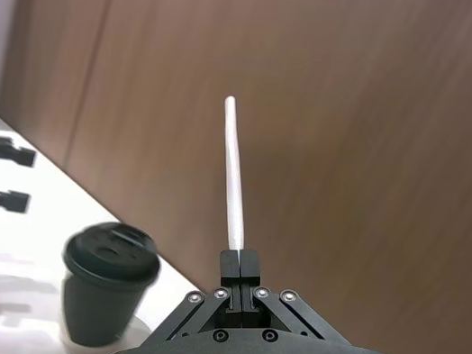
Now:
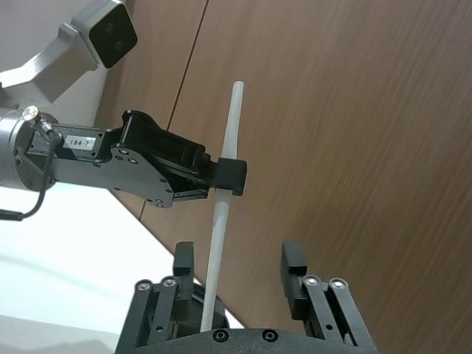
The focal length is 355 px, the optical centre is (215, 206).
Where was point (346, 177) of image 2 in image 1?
[275, 118]
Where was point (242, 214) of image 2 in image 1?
[173, 159]
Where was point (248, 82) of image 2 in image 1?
[177, 18]
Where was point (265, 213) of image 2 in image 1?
[196, 156]
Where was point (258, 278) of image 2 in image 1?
[189, 222]
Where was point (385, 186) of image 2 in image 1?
[312, 126]
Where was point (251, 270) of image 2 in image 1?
[183, 215]
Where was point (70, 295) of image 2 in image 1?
out of view
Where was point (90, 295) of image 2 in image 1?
[9, 246]
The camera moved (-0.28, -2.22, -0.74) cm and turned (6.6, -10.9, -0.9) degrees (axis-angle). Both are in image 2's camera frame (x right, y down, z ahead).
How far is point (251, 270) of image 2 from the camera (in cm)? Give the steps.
In image 1: (183, 215)
Lens distortion: small
Corrected for the turn = (183, 215) rotated by (-6.6, 10.9, 0.9) degrees = (250, 256)
Parallax in y = 256 - 270 = -14 px
Pixels from centre = 256 - 206 = 50 px
Depth = (focal length × move down - pixels from centre × move ahead) / parallax = (355 × (-2.22) - 50 × (-0.74)) / (-14) = (-788.1 - (-37)) / (-14) = -751.1 / (-14) = 53.6 cm
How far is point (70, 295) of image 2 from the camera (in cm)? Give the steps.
In image 1: out of view, so can't triangulate
Estimated depth ≈ 46.7 cm
